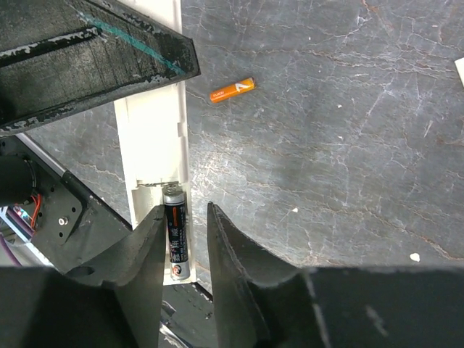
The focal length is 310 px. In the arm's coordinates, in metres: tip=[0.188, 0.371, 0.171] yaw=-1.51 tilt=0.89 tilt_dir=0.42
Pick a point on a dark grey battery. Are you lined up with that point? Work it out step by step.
Dark grey battery: pixel (174, 199)
Going straight down, the gripper lands at: (186, 210)
Offset right in the image ≈ -0.001 m
Offset up in the image ≈ 0.007 m
Image right, in the arm's axes = (cos(yaw), sin(yaw)) = (cos(-1.51), sin(-1.51)) = (0.061, -0.998)
Image up, in the arm's axes = (-sin(yaw), cos(yaw)) = (0.998, 0.061)
Move = offset right × image right + offset up × image up = -0.001 × (0.061, -0.998) + 0.007 × (0.998, 0.061) = (0.007, 0.001) m
New position = tip + move = (0.188, 0.371) + (0.007, 0.001) = (0.195, 0.372) m
Length of the move = √(0.007² + 0.001²) = 0.007 m
Lined up (within 0.02 m)? 0.007 < 0.02, so yes
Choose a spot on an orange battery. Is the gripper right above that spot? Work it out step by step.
Orange battery: pixel (241, 87)
Going straight down, the gripper lands at: (186, 210)
Offset right in the image ≈ -0.011 m (as if seen from straight overhead; perspective puts the point's pixel right of the landing spot)
Offset up in the image ≈ 0.087 m
Image right, in the arm's axes = (cos(yaw), sin(yaw)) = (cos(-1.51), sin(-1.51)) = (0.061, -0.998)
Image up, in the arm's axes = (-sin(yaw), cos(yaw)) = (0.998, 0.061)
Move = offset right × image right + offset up × image up = -0.011 × (0.061, -0.998) + 0.087 × (0.998, 0.061) = (0.086, 0.016) m
New position = tip + move = (0.188, 0.371) + (0.086, 0.016) = (0.274, 0.387) m
Length of the move = √(0.086² + 0.016²) = 0.087 m
Lined up (within 0.02 m)? 0.087 ≥ 0.02, so no
